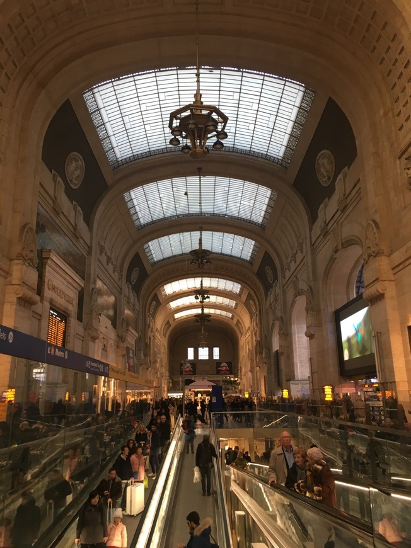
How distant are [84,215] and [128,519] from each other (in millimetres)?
13890

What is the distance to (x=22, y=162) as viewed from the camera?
11.7 metres

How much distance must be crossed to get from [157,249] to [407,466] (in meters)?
29.4

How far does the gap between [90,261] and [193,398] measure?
4414cm

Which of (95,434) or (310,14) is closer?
(95,434)

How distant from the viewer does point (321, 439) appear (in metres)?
9.03

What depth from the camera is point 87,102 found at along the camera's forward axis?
52.0ft

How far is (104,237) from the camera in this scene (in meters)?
21.8

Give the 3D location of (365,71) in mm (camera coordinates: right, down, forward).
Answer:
(4519, -5732, 12086)

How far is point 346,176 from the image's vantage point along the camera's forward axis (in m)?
14.9

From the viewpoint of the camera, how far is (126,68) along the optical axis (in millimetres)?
14094

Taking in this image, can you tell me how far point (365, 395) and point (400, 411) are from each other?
209 centimetres

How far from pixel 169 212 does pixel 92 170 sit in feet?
31.6

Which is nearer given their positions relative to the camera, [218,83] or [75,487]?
[75,487]

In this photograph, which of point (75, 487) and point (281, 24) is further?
point (281, 24)

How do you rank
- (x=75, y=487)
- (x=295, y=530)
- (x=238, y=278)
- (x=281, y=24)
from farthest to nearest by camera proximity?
(x=238, y=278)
(x=281, y=24)
(x=75, y=487)
(x=295, y=530)

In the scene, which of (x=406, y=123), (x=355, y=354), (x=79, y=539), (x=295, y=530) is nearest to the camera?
(x=295, y=530)

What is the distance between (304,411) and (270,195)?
12972 millimetres

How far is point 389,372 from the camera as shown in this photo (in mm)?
10766

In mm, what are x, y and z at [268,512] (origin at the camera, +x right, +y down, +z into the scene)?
(591, 2226, 3986)

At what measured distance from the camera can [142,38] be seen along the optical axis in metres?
13.1

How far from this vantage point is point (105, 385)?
10.7 metres

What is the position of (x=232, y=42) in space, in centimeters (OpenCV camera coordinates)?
(87, -735, 1356)
